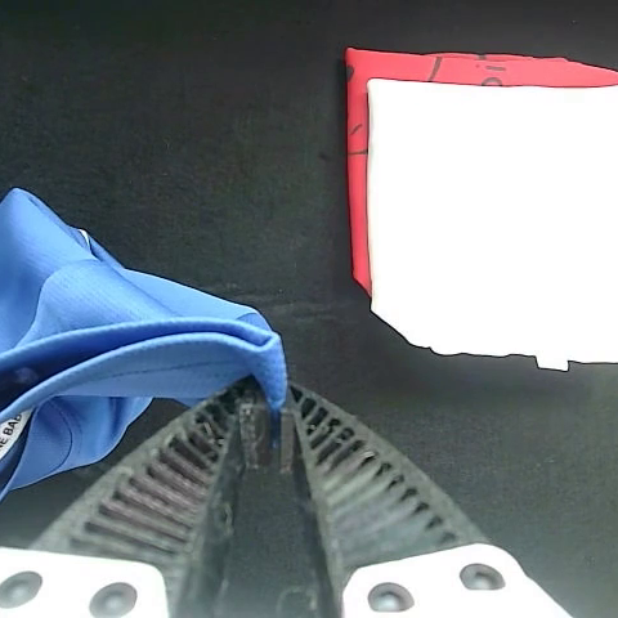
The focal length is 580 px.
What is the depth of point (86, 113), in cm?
30.9
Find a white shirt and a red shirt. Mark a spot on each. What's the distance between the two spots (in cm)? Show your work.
White shirt: at (522, 219), depth ≈ 29.7 cm
Red shirt: at (359, 143), depth ≈ 31.4 cm
Gap in the image plane ≈ 9.1 cm
Depth gap = 31.4 − 29.7 = 1.7 cm
Distance = √(gap in the image plane² + depth gap²) = √(9.1² + 1.7²) = 9.3 cm
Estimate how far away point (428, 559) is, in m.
0.078
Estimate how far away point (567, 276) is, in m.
0.295
